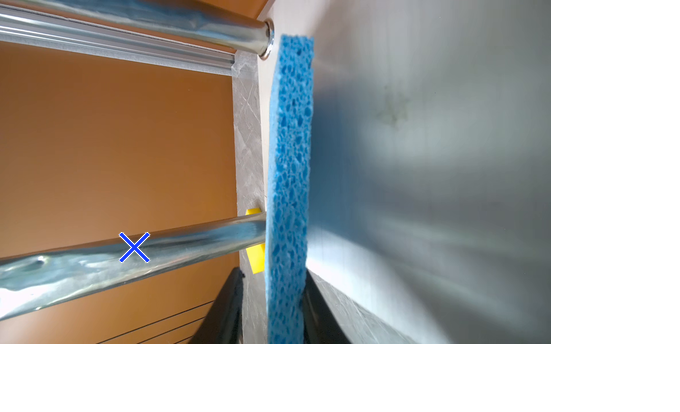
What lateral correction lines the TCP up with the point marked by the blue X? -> left by 8.5 cm
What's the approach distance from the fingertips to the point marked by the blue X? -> roughly 2.8 cm
